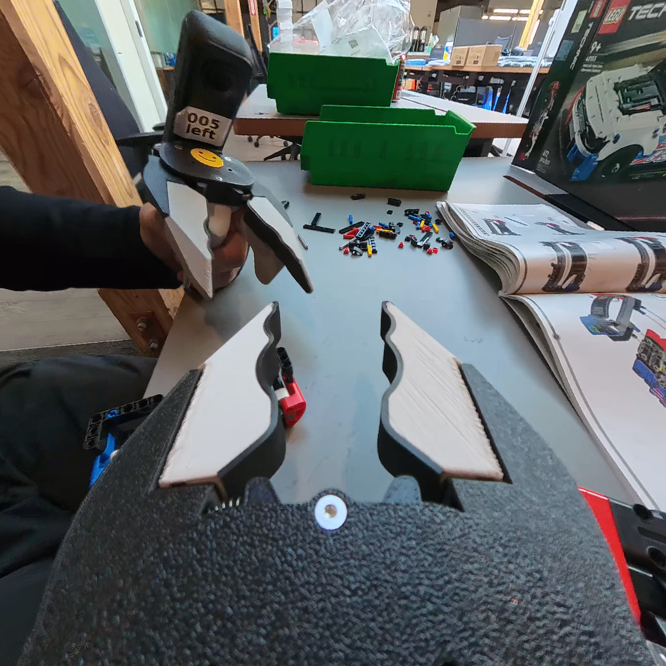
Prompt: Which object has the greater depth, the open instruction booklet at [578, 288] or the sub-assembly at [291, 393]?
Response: The open instruction booklet is deeper.

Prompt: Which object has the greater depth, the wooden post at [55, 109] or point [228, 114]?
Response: The wooden post at [55, 109] is deeper.

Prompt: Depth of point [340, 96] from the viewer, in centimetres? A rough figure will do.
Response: About 64 cm.

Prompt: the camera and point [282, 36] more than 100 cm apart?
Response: no

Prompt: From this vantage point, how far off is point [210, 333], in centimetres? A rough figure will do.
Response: That's 26 cm.

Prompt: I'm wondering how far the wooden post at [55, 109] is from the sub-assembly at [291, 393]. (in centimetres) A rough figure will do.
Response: Roughly 89 cm.

